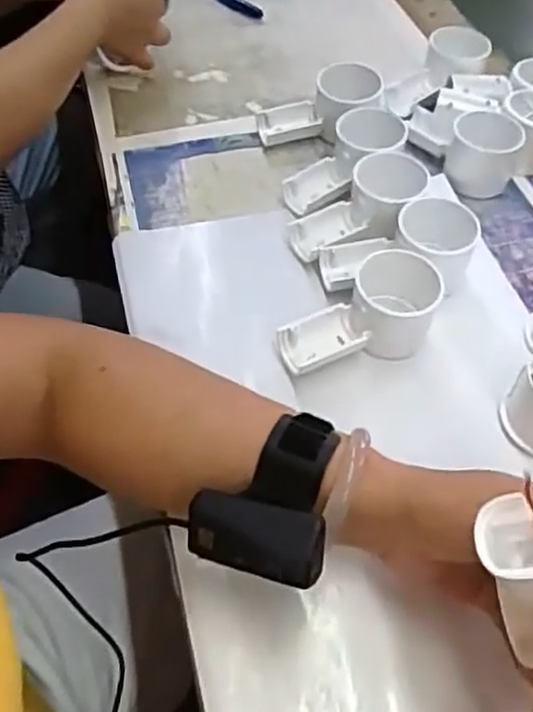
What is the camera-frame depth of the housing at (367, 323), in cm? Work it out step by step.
Edge pixels: (291, 376), (431, 262)
Physical size across the line of sight ≈ 12.4 cm
Size in the image = √((431 − 291)² + (376 − 262)²) = 181 px
Focal length ≈ 700 px
Depth = focal length × physical size ÷ size in the image = 700 × 12.4 ÷ 181 = 48.0 cm
